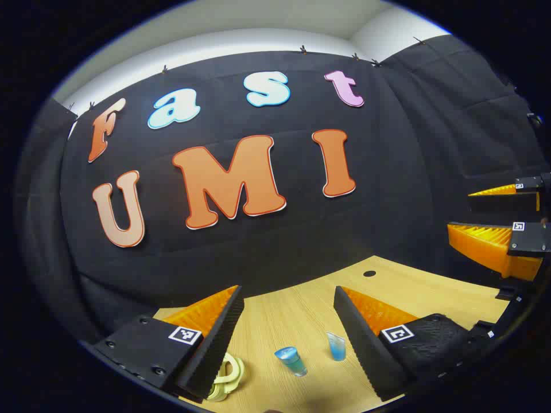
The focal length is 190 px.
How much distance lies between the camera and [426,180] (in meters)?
0.82

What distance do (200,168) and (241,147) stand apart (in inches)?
7.21

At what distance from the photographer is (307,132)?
0.72m

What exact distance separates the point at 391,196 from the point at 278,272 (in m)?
0.71

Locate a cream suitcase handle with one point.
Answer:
[228,376]

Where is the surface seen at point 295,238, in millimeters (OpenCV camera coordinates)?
(82, 154, 754)

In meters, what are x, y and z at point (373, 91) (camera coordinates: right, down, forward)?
(0.600, -0.841, 0.825)

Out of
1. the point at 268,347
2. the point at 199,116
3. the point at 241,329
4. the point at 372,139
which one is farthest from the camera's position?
the point at 372,139

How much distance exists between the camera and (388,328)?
58mm

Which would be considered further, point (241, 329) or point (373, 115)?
point (373, 115)

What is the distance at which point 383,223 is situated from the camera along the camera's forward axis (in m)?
0.81

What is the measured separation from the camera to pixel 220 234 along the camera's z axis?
0.68 m

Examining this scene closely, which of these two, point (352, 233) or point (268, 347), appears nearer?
point (268, 347)

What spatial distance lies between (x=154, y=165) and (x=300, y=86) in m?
0.78

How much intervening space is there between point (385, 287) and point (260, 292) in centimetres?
54.4

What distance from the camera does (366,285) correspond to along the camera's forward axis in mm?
624

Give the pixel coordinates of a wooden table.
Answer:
(294, 316)

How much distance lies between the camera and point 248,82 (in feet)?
2.24

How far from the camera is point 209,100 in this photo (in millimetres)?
662
